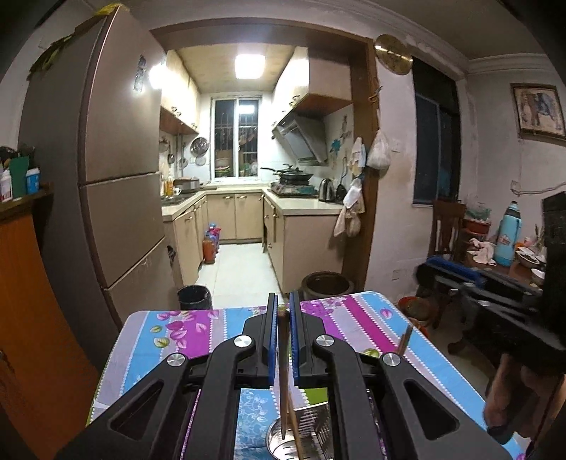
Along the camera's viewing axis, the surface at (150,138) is 0.806 m out.
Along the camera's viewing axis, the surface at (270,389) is 0.336 m out.
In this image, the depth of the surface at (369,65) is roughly 1.022 m.
